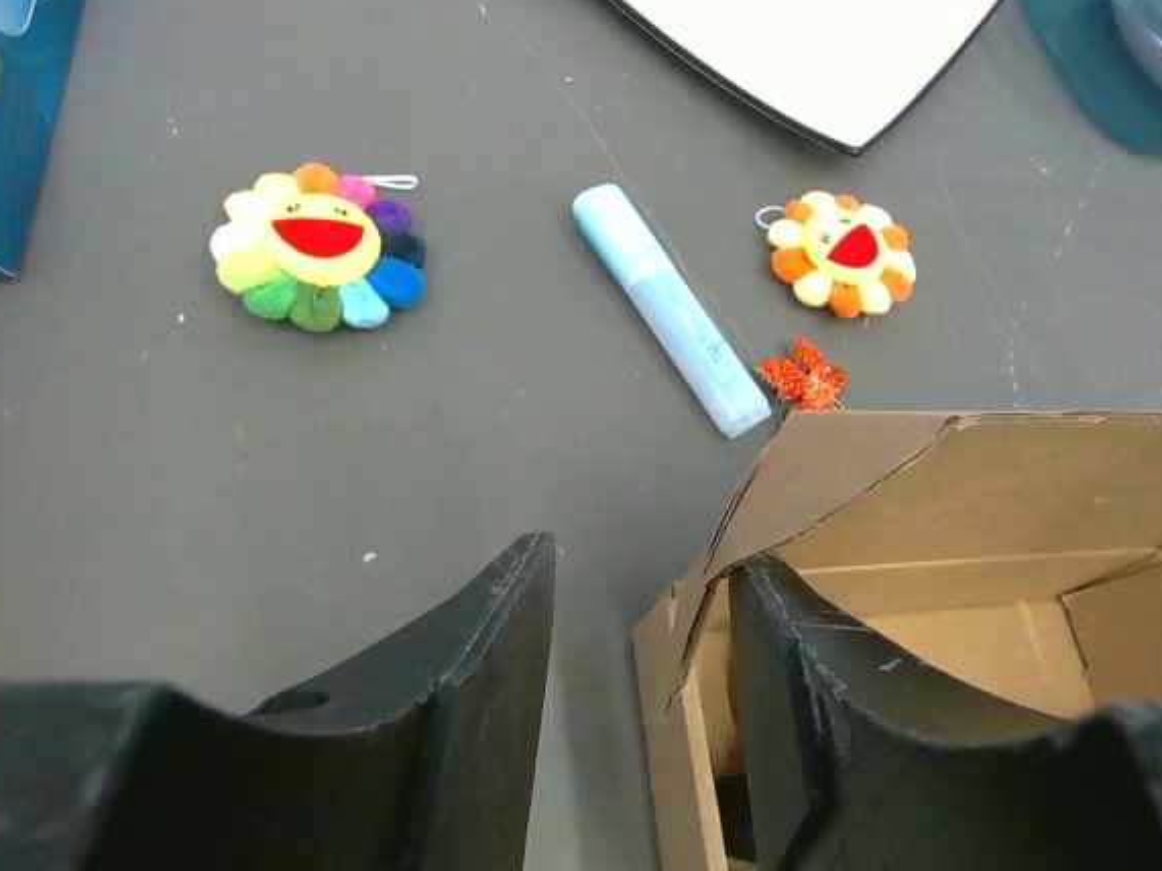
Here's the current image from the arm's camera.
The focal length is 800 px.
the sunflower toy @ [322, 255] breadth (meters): 0.071
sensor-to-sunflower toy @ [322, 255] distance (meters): 0.273
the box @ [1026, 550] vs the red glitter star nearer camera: box
